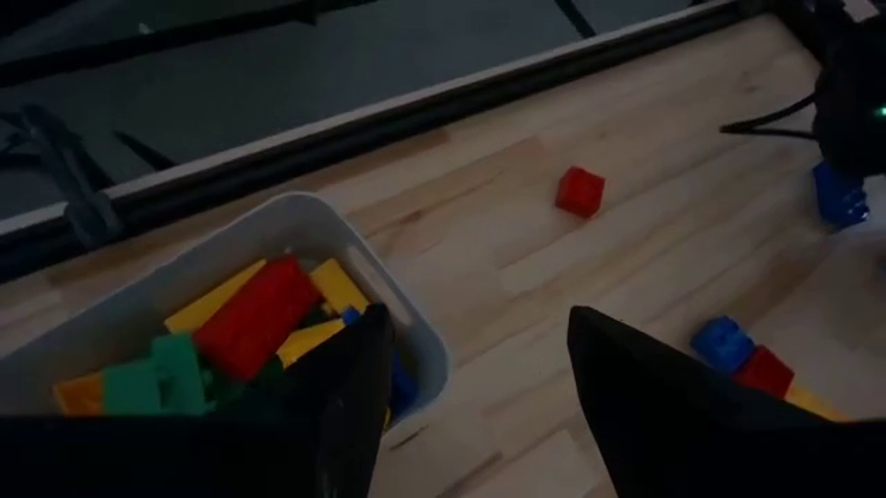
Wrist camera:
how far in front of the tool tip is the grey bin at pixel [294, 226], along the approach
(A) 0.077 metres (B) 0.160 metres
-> B
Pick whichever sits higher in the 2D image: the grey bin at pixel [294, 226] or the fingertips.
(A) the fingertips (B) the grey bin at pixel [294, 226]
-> B
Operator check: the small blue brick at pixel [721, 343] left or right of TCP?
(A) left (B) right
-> B
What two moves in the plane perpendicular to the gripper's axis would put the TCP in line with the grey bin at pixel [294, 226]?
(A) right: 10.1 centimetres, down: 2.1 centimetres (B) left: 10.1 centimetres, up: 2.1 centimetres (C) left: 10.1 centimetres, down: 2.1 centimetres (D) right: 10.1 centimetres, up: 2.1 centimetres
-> C
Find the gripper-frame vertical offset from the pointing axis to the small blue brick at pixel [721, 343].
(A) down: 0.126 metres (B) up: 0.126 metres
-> A
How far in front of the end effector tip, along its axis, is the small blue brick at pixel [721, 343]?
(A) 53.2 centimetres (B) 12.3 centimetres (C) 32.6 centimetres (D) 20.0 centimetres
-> D
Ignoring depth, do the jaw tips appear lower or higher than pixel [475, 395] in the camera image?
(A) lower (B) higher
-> B
